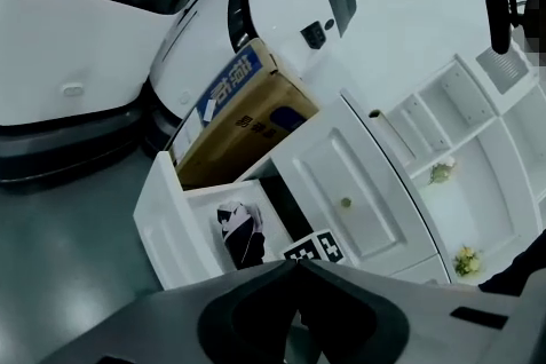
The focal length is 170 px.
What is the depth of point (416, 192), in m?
0.308
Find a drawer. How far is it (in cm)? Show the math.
Pixel: (347, 189)
Endpoints: (312, 226), (395, 170)
Size in pixels = √((395 - 312)² + (226 - 170)²) = 100 px
Real size ≈ 22.1 cm
Distance = focal length · real size / size in pixels = 170 · 22.1 / 100 = 37.6 cm
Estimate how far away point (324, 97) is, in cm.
101.3
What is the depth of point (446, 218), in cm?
76.0
